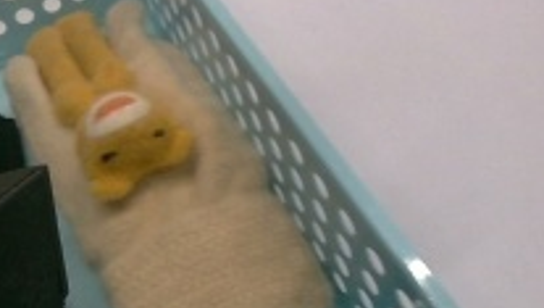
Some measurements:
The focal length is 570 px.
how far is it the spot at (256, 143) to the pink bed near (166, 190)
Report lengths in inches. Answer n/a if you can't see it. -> n/a
What distance is the spot at (250, 298) from the camera at in inches? -> Approx. 7.3in
Can you see the cream glove? Return a boolean. -> True
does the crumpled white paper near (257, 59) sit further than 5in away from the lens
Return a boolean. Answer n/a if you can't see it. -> n/a
Estimate the distance that separates the spot at (237, 32) and the spot at (445, 248). Report lengths in inches. -> Approx. 4.8in
